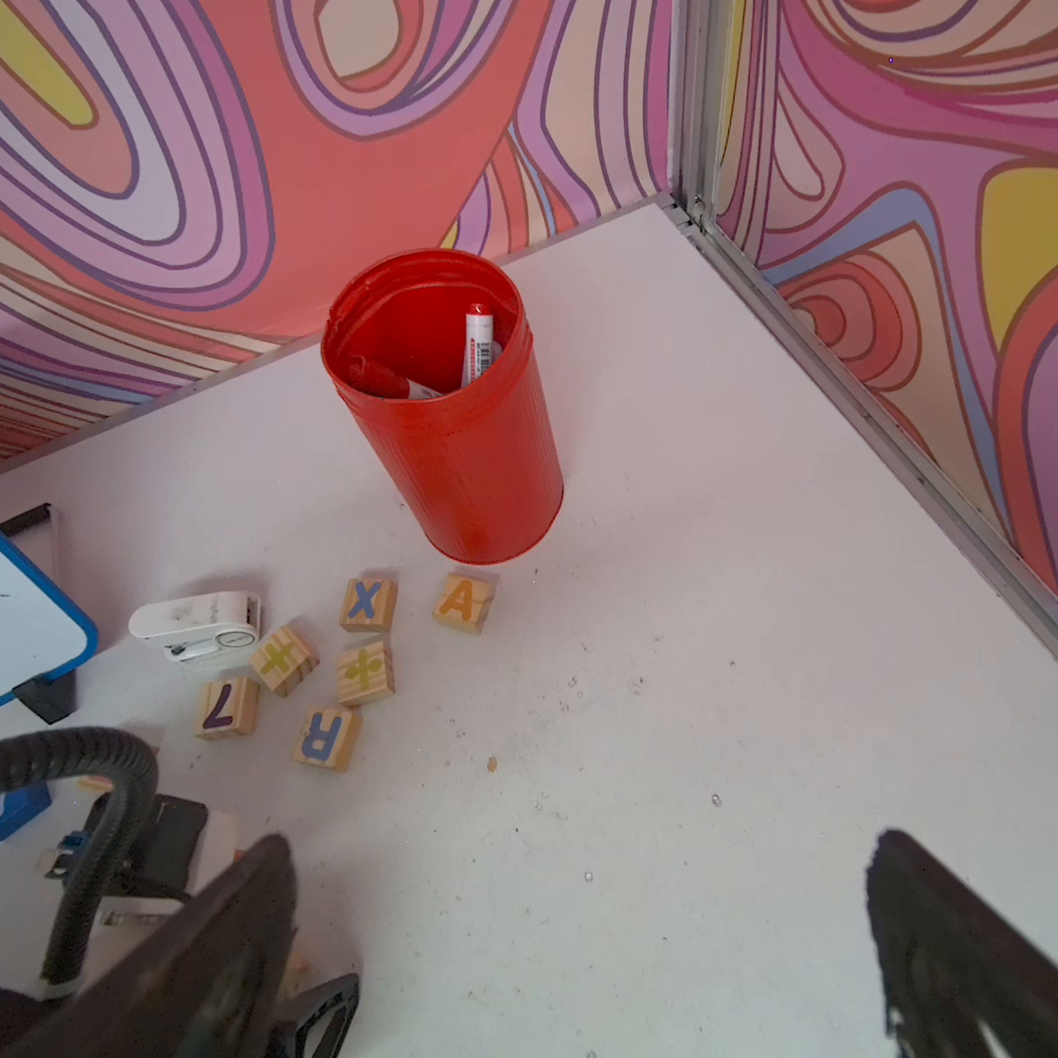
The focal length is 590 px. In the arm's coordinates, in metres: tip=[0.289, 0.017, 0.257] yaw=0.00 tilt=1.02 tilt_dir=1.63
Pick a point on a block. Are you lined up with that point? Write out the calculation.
Block: at (465, 600)
Where the gripper would land if lowered vertically: (633, 903)
Offset right in the image: about -0.104 m
Offset up in the image: about 0.155 m
Image right, in the arm's axes = (cos(yaw), sin(yaw)) = (cos(0.00), sin(0.00)) = (1.000, 0.000)
Image up, in the arm's axes = (-sin(yaw), cos(yaw)) = (0.000, 1.000)
Move = offset right * image right + offset up * image up = -0.104 * (1.000, 0.000) + 0.155 * (0.000, 1.000) = (-0.104, 0.155) m
Target = tip + move = (0.289, 0.017) + (-0.104, 0.155) = (0.185, 0.172) m
Distance to move = sqrt((-0.104)^2 + 0.155^2) = 0.187 m
Lined up (within 0.02 m)? 0.187 >= 0.02, so no
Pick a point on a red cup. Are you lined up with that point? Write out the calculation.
Red cup: at (448, 413)
Where the gripper would land if lowered vertically: (633, 903)
Offset right in the image: about -0.081 m
Offset up in the image: about 0.187 m
Image right, in the arm's axes = (cos(yaw), sin(yaw)) = (cos(0.00), sin(0.00)) = (1.000, 0.000)
Image up, in the arm's axes = (-sin(yaw), cos(yaw)) = (0.000, 1.000)
Move = offset right * image right + offset up * image up = -0.081 * (1.000, 0.000) + 0.187 * (0.000, 1.000) = (-0.081, 0.187) m
Target = tip + move = (0.289, 0.017) + (-0.081, 0.187) = (0.208, 0.204) m
Distance to move = sqrt((-0.081)^2 + 0.187^2) = 0.204 m
Lined up (within 0.02 m)? 0.204 >= 0.02, so no
